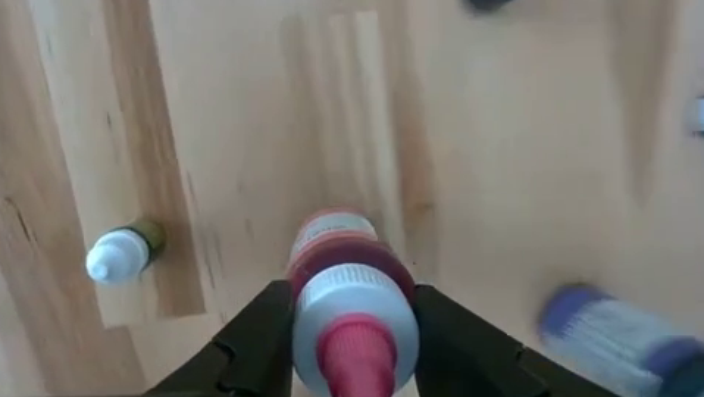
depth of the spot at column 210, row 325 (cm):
20.3
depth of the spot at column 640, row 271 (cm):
22.8
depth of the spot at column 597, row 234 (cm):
22.3
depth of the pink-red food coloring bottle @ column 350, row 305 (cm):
8.6
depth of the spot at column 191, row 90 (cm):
19.2
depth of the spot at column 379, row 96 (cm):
20.2
